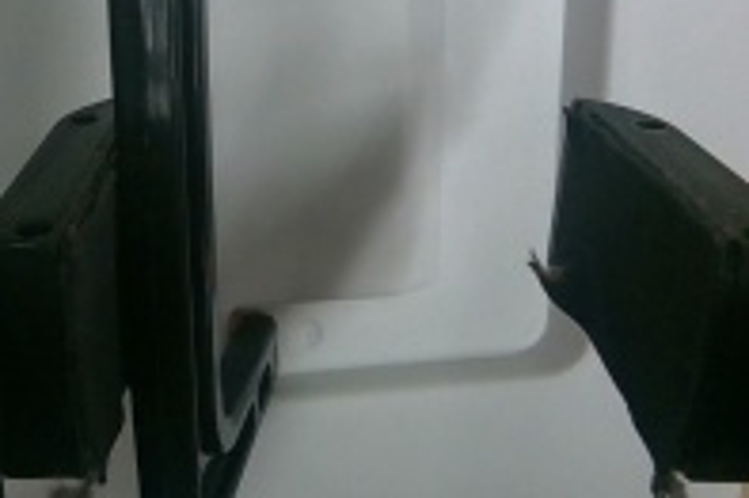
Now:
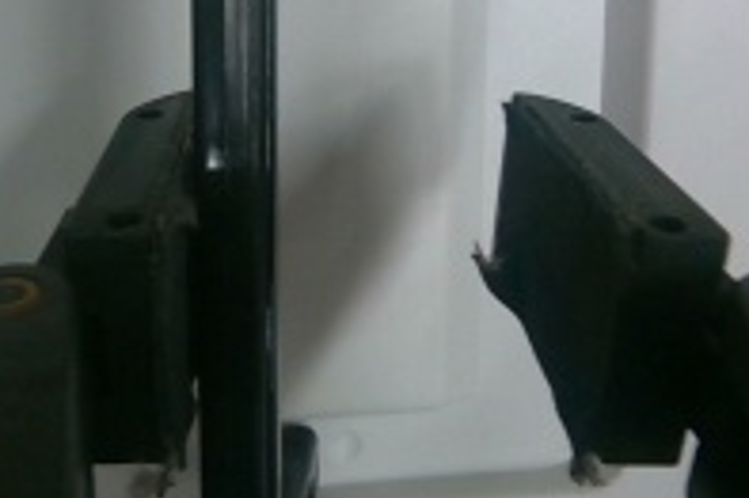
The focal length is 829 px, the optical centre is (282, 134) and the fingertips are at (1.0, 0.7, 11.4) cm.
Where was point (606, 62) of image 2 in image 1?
out of view
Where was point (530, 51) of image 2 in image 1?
out of view
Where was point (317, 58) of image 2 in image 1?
out of view
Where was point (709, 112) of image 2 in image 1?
out of view
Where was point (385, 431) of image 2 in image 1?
[348, 316]
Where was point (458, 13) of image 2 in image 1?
out of view
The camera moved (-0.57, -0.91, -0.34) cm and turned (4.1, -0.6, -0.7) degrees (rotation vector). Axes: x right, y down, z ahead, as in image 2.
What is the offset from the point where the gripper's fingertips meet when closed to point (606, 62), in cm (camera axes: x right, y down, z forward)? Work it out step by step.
In image 1: out of view, so can't triangulate
Depth ≈ 13.5 cm
Right of the camera = (x - centre x) · depth / focal length = (606 - 282) · 13.5 / 829 = 5.3 cm
Down from the camera = (y - centre y) · depth / focal length = (62 - 134) · 13.5 / 829 = -1.2 cm
Offset = (right, down, depth) - fingertips = (5.3, -1.2, 13.5) - (1.0, 0.7, 11.4) = (4.3, -1.9, 2.1) cm
Would the fingertips close on that exact spot? no
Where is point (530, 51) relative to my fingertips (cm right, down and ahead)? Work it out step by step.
In image 1: out of view, so can't triangulate
Depth ≈ 13.4 cm
Right of the camera = (x - centre x) · depth / focal length = (530 - 282) · 13.4 / 829 = 4.0 cm
Down from the camera = (y - centre y) · depth / focal length = (51 - 134) · 13.4 / 829 = -1.3 cm
Offset = (right, down, depth) - fingertips = (4.0, -1.3, 13.4) - (1.0, 0.7, 11.4) = (3.0, -2.0, 2.0) cm
Would the fingertips close on that exact spot? no
